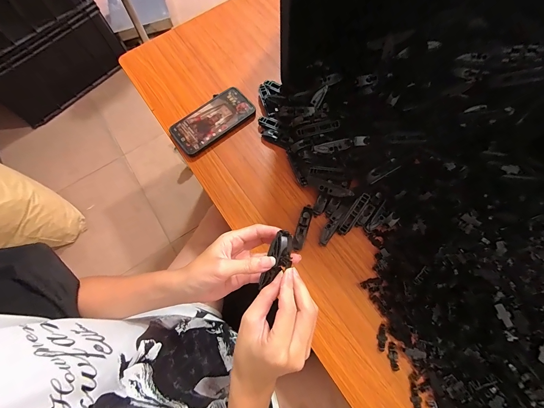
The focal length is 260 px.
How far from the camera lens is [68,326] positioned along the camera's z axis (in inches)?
10.61

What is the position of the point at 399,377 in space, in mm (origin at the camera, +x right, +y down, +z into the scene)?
(177, 240, 362)

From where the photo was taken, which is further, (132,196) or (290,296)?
(132,196)

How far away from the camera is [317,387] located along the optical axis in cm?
50.7

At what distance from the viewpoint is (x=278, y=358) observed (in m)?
0.223

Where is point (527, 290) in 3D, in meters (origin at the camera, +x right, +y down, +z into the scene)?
(0.315, 0.107, 0.322)

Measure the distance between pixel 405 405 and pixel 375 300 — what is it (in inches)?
5.26

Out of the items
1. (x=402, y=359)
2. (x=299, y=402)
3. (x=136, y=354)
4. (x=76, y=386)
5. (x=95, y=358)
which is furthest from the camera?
(x=299, y=402)

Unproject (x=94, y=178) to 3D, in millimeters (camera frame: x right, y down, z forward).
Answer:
(-840, -119, 1238)

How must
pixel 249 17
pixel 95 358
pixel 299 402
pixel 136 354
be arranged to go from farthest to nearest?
pixel 249 17 → pixel 299 402 → pixel 136 354 → pixel 95 358

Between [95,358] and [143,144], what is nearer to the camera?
[95,358]

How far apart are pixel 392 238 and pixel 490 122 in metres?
0.262

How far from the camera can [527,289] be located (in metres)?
0.323

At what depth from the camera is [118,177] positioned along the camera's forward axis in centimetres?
121.1

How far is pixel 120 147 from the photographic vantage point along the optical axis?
50.42 inches

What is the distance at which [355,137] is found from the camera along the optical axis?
44.5 cm

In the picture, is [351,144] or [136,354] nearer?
[136,354]

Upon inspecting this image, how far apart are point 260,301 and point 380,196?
277 millimetres

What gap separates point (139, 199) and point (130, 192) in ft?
0.182

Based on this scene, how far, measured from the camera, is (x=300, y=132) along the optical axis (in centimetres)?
46.9

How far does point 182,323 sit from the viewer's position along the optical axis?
413 millimetres

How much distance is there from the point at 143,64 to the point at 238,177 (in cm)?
36.2

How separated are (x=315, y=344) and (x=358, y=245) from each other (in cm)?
16.5
